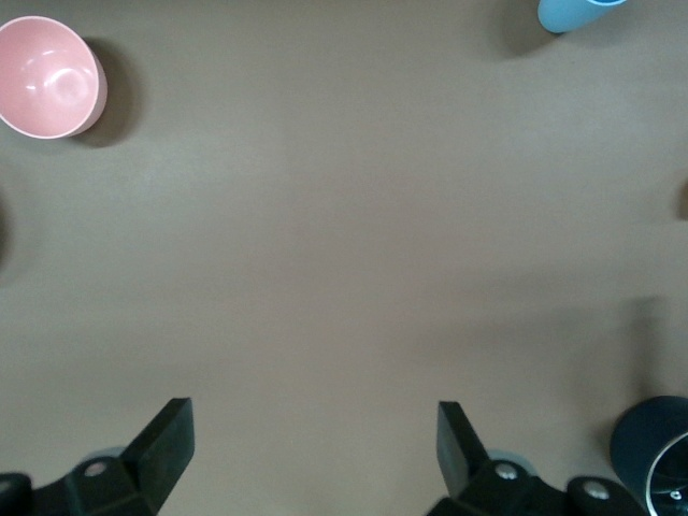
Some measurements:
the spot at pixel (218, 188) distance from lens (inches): 21.7
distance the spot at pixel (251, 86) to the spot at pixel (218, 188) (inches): 5.4
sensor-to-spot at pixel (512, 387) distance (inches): 23.2
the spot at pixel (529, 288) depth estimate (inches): 22.3
